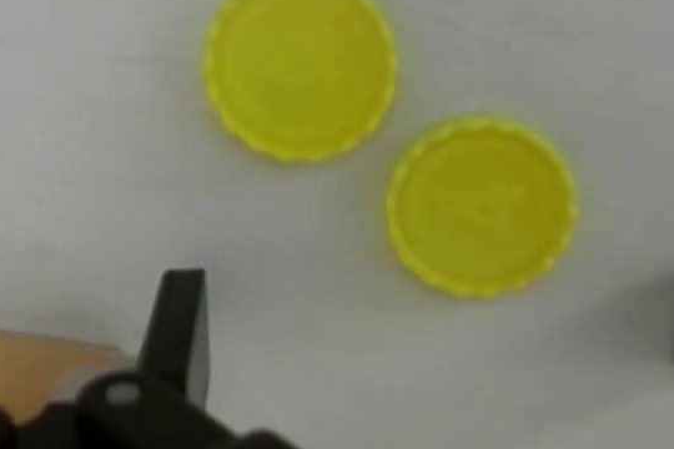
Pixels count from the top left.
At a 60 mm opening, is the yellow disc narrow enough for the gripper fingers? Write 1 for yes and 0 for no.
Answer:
1
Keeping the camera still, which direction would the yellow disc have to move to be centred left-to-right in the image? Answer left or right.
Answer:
left
